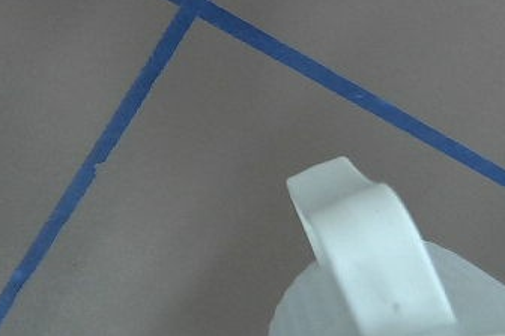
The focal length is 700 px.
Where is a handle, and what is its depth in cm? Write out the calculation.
Pixel: (362, 233)
Opposite edges: (326, 269), (416, 229)
Size in the image = √((416 - 326)² + (269 - 229)²) = 98 px
Physical size ≈ 2.2 cm
Distance from the camera = focal length · physical size / size in the image = 700 · 2.2 / 98 = 15.7 cm
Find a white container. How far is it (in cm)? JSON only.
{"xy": [388, 308], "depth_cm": 15.1}
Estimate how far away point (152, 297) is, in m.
0.416
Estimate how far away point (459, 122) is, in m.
0.407
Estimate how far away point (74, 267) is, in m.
0.395
